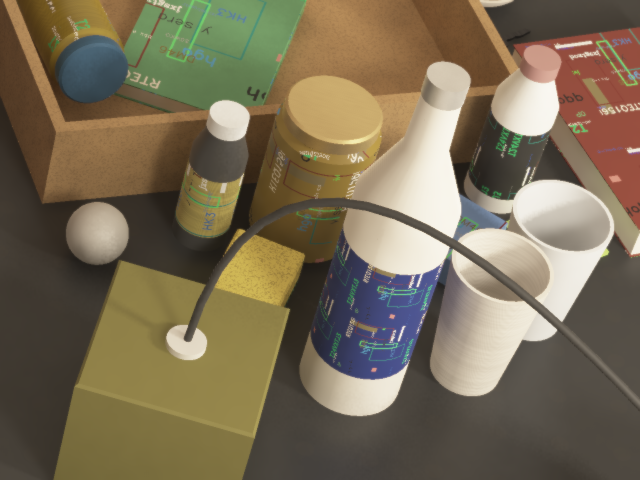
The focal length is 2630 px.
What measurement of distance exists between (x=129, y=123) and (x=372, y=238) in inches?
10.48

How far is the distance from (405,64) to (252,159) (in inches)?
8.67

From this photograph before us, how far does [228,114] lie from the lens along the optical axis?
6.386 feet

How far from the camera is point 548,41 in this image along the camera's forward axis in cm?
224.4

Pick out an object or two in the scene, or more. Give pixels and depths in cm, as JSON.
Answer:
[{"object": "bottle", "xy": [388, 260], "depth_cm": 181.9}]

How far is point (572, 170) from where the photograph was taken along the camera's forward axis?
217.5 cm

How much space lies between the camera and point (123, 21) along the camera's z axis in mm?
2184

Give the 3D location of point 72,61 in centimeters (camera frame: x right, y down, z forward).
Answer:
(-19.1, -13.8, 203.6)

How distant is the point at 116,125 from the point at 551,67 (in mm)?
339

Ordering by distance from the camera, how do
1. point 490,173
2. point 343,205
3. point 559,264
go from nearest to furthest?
1. point 343,205
2. point 559,264
3. point 490,173

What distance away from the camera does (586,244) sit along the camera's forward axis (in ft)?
6.589

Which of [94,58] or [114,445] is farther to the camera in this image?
[94,58]

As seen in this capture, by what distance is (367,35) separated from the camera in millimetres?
2239

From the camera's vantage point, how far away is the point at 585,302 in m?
2.068

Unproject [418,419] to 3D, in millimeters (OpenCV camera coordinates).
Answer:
(73, 132, 1941)

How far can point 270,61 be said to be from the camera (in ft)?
7.098

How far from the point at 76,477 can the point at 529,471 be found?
341 mm

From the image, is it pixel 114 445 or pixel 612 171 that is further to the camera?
pixel 612 171
